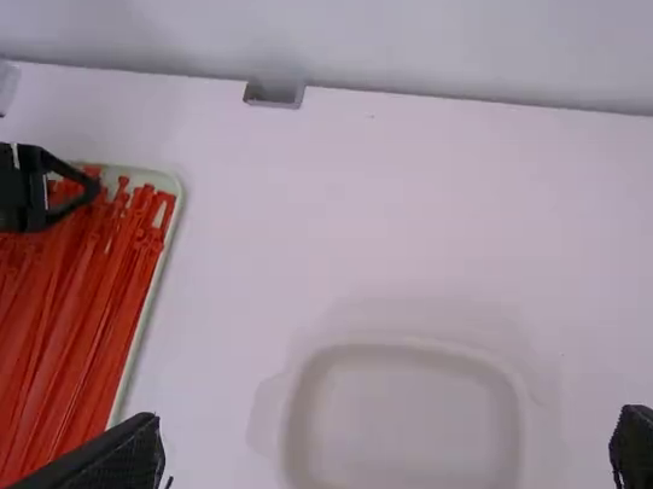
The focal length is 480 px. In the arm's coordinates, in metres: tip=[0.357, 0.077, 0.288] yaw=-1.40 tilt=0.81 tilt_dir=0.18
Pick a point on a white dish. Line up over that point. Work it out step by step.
White dish: pixel (404, 431)
Going straight down, the gripper lands at: (399, 437)
Gap right in the picture: about 0.004 m
Gap up in the picture: about 0.005 m
Picture right, in the arm's axes = (cos(yaw), sin(yaw)) = (cos(-1.40), sin(-1.40)) = (0.170, -0.985)
Picture up, in the arm's axes = (-sin(yaw), cos(yaw)) = (0.985, 0.170)
Move = gap right * picture right + gap up * picture up = 0.004 * (0.170, -0.985) + 0.005 * (0.985, 0.170) = (0.006, -0.003) m
Target = tip + move = (0.357, 0.077) + (0.006, -0.003) = (0.363, 0.074) m
Distance to move = sqrt(0.006^2 + (-0.003)^2) = 0.007 m
Already lined up (within 0.02 m)? 0.007 < 0.02, so yes
